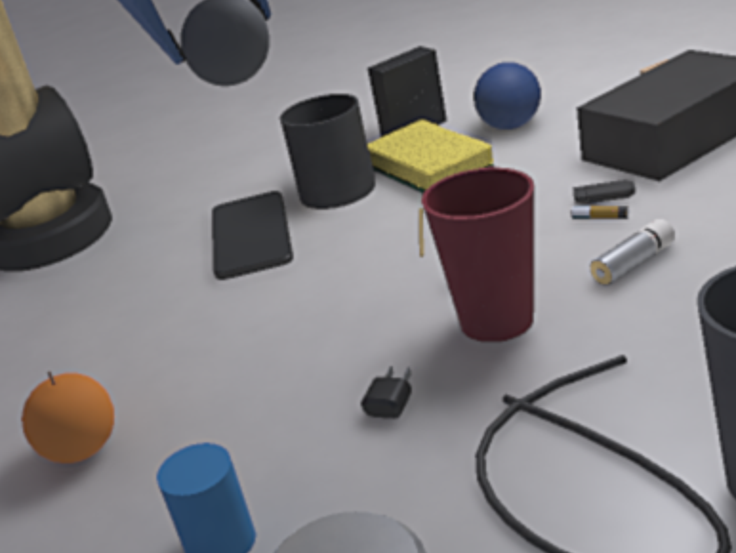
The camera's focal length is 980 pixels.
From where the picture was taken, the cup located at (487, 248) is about 64.7cm away.
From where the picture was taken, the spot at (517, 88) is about 96.5cm away.
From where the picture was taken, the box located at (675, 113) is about 83.6cm away.
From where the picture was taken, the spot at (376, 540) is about 50.2cm away.
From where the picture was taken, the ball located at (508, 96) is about 96.5cm away.
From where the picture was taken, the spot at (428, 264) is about 80.7cm away.
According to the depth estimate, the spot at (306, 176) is 92.2cm from the camera.
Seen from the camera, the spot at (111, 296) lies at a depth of 86.5cm.
